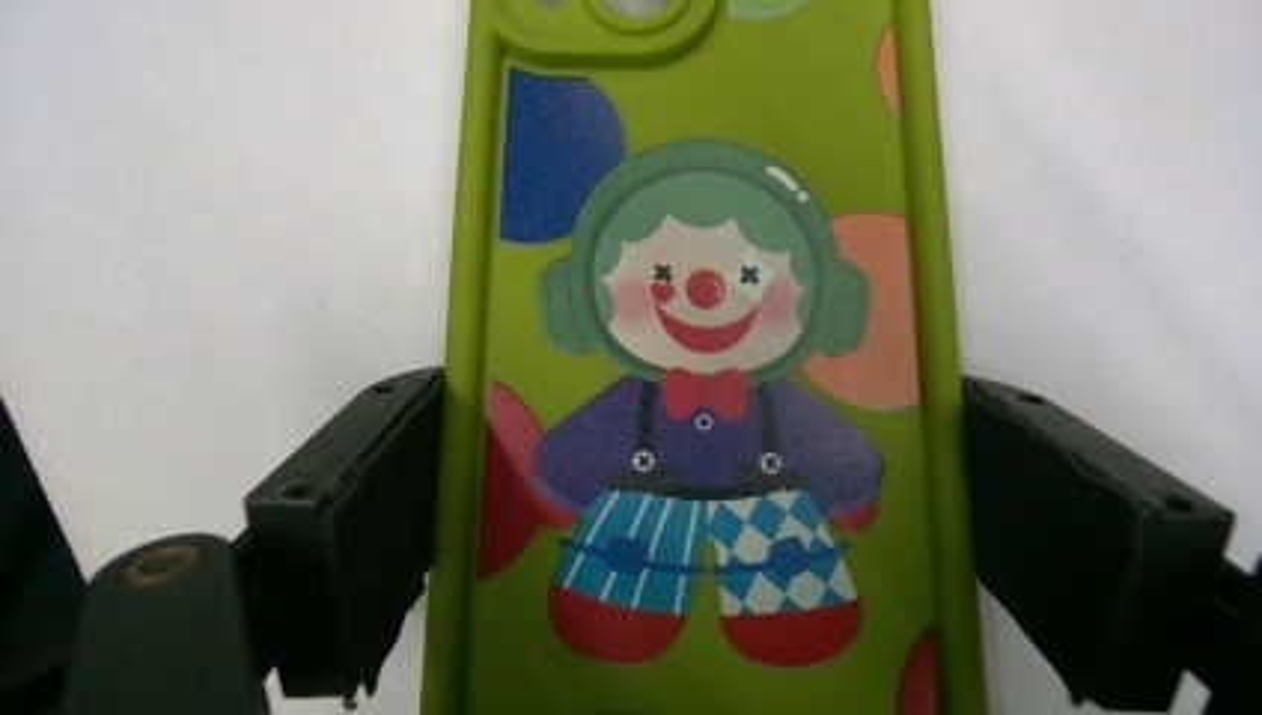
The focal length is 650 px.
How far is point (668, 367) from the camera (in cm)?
8.4
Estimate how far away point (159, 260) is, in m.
0.113
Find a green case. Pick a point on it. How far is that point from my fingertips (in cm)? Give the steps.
Where the fingertips would meet: at (681, 395), depth: about 11.2 cm
Green case: at (706, 561), depth: about 7.9 cm
Forward = object depth - fingertip depth = 7.9 - 11.2 = -3.3 cm
Right of the fingertips: about 0.1 cm
Down from the fingertips: about 1.8 cm
Straight-line distance = sqrt(forward^2 + right^2 + down^2) = sqrt((-3.3)^2 + 0.1^2 + 1.8^2) = 3.8 cm
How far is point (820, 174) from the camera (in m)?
0.088
